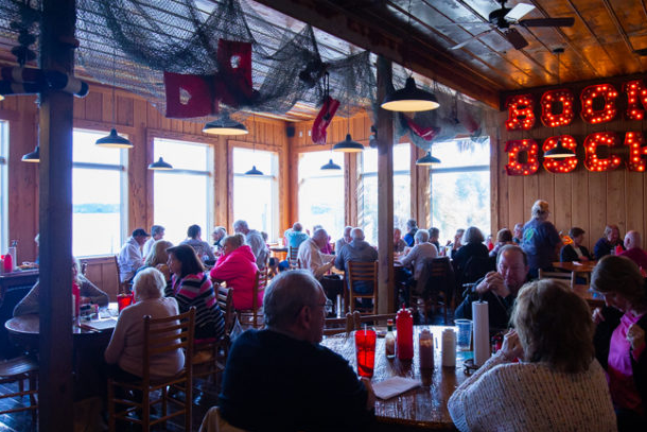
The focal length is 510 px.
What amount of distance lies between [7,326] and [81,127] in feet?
16.1

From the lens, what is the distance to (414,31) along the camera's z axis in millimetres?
5350

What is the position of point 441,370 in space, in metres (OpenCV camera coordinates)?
(0.53, 0.68, 2.26)

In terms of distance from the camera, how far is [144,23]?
3.07 metres

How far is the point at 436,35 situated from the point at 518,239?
3.66 meters

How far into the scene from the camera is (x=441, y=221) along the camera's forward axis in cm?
941

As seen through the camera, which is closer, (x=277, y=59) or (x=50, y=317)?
(x=50, y=317)

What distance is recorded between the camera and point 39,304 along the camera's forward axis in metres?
3.17

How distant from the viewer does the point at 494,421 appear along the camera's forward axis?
4.86 ft

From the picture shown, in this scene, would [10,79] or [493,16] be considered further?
[493,16]

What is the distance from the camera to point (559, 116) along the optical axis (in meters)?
7.48

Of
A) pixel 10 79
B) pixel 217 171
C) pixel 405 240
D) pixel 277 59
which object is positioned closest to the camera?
pixel 10 79

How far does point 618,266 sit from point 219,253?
5.91 m

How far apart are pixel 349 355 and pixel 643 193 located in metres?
6.25

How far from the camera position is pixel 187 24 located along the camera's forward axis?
3350 millimetres

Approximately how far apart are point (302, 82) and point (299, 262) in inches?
139

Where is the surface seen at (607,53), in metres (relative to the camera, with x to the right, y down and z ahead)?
(3.52, -2.01, 6.05)

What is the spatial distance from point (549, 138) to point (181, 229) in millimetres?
6460

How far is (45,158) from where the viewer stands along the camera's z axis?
3139 mm

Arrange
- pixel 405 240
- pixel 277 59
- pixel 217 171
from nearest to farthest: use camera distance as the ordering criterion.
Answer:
pixel 277 59 < pixel 405 240 < pixel 217 171

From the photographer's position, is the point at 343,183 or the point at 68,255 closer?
the point at 68,255

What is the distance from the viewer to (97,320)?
3814mm

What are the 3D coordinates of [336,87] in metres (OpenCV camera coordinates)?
(0.12, -1.11, 4.39)
